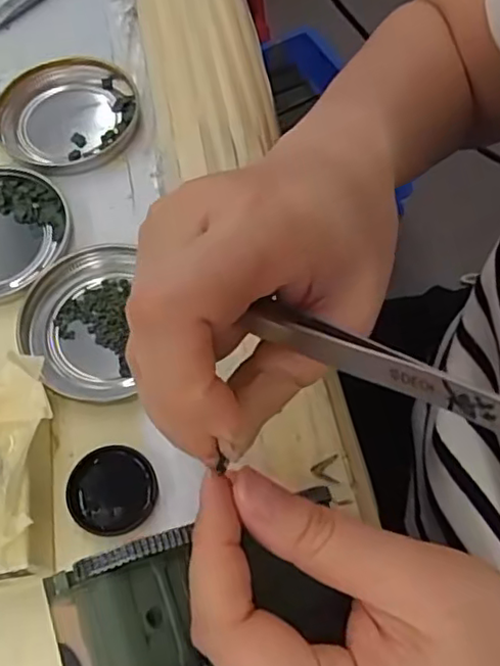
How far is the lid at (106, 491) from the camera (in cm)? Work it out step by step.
Edge pixels: (65, 491), (158, 491)
Physical size ≈ 3.8 cm
Size in pixels = 158 - 65 = 93 px
Focal length ≈ 630 px
Distance = focal length · physical size / size in pixels = 630 · 3.8 / 93 = 25.7 cm
